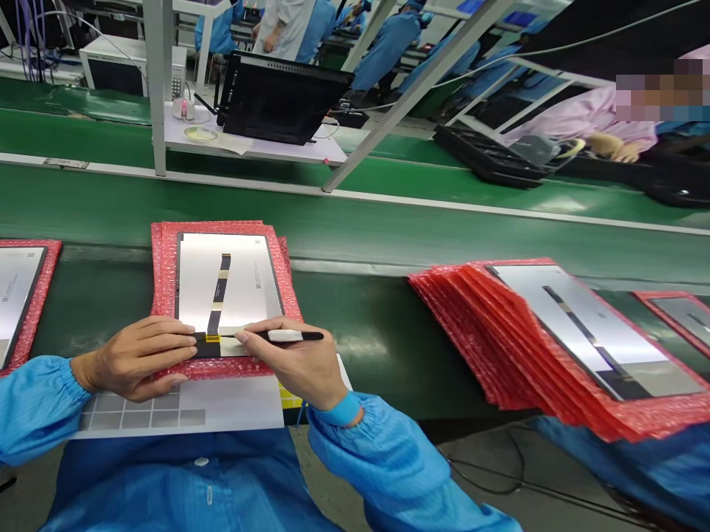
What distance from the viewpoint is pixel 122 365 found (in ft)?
0.507

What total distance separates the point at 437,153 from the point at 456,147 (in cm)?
19.7

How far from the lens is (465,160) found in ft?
4.617

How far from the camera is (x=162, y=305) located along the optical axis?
23.7 centimetres

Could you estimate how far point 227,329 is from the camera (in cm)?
27.2

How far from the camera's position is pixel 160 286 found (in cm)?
24.8

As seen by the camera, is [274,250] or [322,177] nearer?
[274,250]

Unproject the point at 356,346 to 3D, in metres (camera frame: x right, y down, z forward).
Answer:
(0.002, 0.183, 0.480)

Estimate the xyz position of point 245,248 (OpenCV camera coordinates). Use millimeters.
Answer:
(-149, -37, 349)

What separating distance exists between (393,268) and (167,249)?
0.502m

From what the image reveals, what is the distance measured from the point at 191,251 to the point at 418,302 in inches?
19.27

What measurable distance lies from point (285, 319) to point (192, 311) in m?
0.119

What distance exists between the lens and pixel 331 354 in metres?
0.265

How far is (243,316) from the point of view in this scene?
0.967 feet

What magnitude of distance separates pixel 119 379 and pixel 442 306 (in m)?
0.572

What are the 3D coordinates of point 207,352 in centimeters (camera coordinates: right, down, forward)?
(-15.5, 14.3, 24.8)

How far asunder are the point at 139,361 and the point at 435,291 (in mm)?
555

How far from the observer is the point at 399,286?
2.097 ft

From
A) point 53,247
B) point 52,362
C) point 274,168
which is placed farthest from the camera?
point 274,168

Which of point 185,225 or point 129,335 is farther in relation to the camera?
point 185,225

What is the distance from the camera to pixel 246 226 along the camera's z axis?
377 mm

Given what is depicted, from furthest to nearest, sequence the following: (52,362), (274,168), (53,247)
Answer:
(274,168), (53,247), (52,362)

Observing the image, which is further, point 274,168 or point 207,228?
point 274,168
